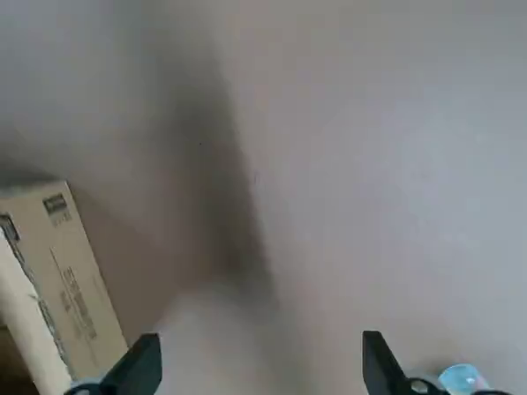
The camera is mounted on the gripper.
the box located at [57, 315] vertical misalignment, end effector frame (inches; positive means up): -4.5
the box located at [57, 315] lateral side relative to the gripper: left
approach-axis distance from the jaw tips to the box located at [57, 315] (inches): 11.0
